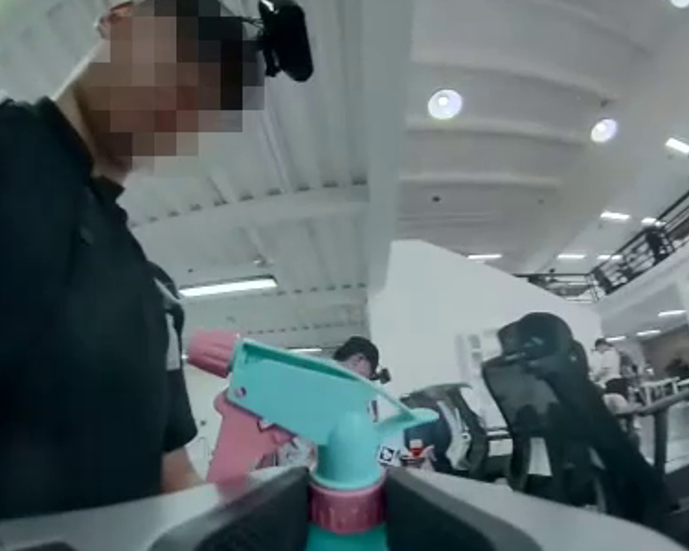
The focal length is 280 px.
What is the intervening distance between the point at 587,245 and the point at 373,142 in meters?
7.193

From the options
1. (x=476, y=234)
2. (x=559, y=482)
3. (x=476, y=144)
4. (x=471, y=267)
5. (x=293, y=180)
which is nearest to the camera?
(x=559, y=482)

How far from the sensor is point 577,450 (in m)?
0.748

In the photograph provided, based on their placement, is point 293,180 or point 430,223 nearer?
point 293,180

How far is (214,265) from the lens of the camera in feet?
10.569

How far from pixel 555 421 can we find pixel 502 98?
5.629m

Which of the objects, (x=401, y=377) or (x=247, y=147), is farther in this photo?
(x=401, y=377)

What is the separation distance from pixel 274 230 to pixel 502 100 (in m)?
4.846

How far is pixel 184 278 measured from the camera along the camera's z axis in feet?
11.279

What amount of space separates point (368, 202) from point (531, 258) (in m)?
6.735

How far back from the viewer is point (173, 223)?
2.495 metres

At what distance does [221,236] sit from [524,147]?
6139mm

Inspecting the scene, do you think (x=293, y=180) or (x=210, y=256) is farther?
(x=210, y=256)

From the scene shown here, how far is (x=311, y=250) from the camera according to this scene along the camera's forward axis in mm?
3102

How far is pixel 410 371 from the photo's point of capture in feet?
11.013

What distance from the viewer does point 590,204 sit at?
17.584 feet

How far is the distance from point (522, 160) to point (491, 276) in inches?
125.49

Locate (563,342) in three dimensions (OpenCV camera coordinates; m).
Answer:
(0.557, 0.148, 0.582)

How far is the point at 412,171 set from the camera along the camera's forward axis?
6069mm

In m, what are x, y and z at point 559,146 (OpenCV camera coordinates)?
(4.520, -2.980, 5.009)

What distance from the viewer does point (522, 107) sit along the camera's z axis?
449.7 centimetres

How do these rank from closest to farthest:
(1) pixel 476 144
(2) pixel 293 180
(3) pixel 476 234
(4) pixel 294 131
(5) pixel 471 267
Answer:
(4) pixel 294 131 < (2) pixel 293 180 < (5) pixel 471 267 < (1) pixel 476 144 < (3) pixel 476 234

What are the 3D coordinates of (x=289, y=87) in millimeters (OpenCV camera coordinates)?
(-319, -1125, 1539)
